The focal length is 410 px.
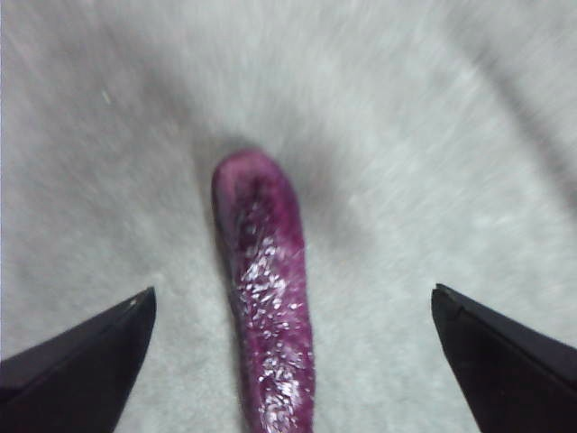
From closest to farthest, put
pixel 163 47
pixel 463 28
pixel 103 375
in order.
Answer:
1. pixel 103 375
2. pixel 163 47
3. pixel 463 28

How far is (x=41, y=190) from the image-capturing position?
20.5 cm

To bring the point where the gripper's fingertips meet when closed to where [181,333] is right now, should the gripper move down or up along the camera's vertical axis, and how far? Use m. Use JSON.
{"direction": "down", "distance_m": 0.031}

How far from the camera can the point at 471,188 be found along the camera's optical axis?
0.235m

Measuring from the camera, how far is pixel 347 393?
0.211m

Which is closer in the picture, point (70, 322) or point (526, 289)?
point (70, 322)

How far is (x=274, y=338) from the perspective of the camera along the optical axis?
0.188 metres

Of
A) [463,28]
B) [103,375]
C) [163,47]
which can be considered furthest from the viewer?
[463,28]

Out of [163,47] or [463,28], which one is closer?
[163,47]

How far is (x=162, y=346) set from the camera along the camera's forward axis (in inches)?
7.97

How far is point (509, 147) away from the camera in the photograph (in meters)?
0.240

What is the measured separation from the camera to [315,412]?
207mm

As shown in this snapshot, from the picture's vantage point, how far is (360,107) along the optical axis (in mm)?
236

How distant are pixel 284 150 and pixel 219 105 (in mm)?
43

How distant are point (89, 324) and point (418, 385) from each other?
174 millimetres

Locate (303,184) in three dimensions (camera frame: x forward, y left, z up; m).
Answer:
(0.225, -0.004, 0.018)

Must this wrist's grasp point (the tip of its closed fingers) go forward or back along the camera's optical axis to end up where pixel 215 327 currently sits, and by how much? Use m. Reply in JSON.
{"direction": "forward", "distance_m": 0.075}

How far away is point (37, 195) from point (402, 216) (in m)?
0.190

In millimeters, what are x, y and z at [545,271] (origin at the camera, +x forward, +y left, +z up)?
(232, -141, -31)

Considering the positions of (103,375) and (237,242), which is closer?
(103,375)

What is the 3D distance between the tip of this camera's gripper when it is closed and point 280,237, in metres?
0.062

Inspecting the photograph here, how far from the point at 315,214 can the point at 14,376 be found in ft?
0.530

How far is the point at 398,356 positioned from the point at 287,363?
2.59 inches

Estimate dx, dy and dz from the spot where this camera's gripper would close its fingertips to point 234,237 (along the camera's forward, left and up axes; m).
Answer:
(0.058, 0.028, 0.017)

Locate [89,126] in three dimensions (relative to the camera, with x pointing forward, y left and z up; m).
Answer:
(0.213, 0.106, 0.047)

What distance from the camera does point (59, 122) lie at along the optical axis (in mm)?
211

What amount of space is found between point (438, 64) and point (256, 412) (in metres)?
0.215
